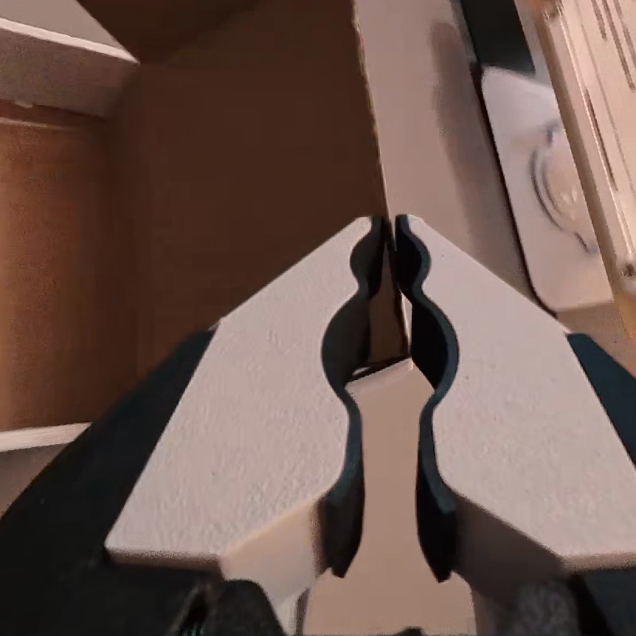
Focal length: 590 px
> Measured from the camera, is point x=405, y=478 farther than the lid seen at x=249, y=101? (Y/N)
Y
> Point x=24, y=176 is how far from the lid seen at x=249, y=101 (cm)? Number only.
12.8
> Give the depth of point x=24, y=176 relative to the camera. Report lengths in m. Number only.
0.275
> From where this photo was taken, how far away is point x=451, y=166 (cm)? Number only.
45.2
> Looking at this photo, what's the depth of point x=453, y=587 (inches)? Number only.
14.3
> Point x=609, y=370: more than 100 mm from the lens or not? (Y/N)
N
